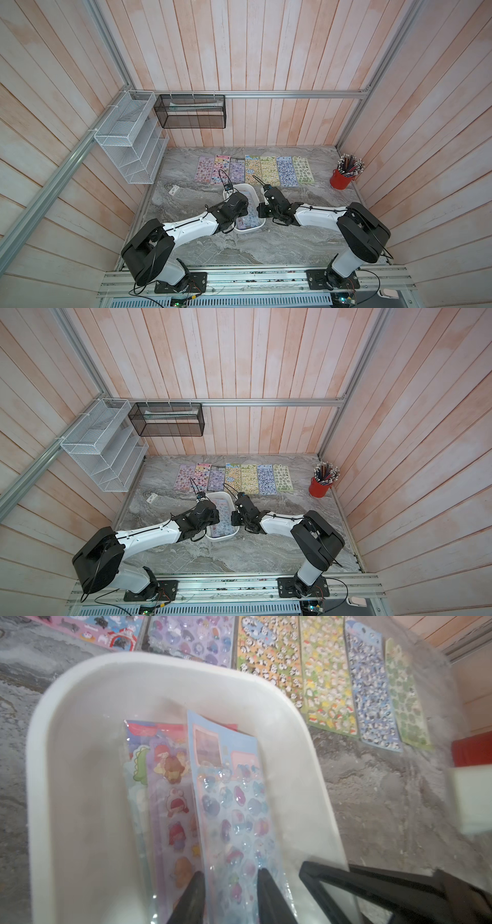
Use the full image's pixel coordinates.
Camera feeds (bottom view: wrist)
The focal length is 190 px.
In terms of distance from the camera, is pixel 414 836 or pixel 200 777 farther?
pixel 414 836

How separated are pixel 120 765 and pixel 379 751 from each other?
33.8 centimetres

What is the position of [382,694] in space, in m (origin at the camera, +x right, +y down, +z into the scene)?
(0.230, -0.121, 0.343)

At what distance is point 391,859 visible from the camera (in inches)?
10.21

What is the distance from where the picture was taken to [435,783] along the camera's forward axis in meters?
0.356

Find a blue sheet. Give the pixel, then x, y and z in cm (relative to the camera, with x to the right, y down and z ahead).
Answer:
(229,802), at (-1.3, 2.3, 14.6)

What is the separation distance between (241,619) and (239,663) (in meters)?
0.062

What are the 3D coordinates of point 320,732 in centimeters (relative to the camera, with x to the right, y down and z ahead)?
(9.5, -4.5, 25.5)

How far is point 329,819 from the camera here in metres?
0.138

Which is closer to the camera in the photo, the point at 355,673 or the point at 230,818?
the point at 230,818

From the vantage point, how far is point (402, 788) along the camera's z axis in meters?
0.308

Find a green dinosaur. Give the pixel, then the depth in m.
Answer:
[139, 767], 0.126 m

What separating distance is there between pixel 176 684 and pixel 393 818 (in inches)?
12.54

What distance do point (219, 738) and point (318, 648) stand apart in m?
0.236

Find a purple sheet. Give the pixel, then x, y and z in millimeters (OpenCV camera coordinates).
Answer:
[170,788], at (-55, 12, 133)

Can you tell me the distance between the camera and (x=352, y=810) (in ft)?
0.814

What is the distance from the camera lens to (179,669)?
0.109 metres

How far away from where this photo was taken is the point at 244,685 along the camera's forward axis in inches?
5.31

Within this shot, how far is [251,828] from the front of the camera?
153mm

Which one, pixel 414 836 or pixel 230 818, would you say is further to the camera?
pixel 414 836
